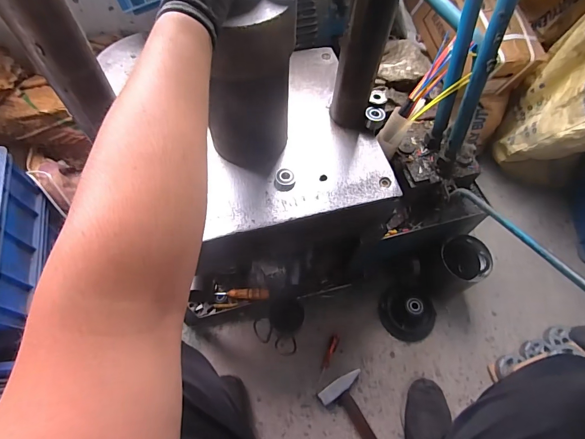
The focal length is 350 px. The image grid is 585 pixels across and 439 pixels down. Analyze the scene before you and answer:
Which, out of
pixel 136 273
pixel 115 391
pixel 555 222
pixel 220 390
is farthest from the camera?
pixel 555 222

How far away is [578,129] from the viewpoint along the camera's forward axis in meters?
0.812

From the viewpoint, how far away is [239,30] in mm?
369

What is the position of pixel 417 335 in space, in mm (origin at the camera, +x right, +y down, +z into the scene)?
(328, 305, 917)

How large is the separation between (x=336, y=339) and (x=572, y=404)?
52.9 cm

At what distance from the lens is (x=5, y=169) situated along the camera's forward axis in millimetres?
793

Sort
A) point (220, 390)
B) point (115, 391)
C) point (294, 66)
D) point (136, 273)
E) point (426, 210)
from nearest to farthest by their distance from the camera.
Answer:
point (115, 391) → point (136, 273) → point (220, 390) → point (294, 66) → point (426, 210)

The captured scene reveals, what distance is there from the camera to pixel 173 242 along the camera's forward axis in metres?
0.225

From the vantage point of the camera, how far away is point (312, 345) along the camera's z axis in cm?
88.7

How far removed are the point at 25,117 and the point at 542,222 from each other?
1486 mm

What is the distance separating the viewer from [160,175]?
0.747 feet

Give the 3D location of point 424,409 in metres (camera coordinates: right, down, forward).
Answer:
(0.300, 0.432, 0.793)

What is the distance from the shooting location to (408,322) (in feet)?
3.014

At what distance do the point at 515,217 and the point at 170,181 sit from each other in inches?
46.73

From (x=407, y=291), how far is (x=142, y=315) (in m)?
0.839

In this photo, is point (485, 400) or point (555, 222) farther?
point (555, 222)

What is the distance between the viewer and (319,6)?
830 mm

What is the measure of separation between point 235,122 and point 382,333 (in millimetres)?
681

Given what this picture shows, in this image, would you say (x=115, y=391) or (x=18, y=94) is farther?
(x=18, y=94)

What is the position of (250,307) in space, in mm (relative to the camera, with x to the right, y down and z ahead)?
(-112, 235, 933)

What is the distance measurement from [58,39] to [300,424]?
0.852 metres

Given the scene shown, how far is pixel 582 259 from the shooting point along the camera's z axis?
1.043m

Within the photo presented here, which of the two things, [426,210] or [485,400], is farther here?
[426,210]
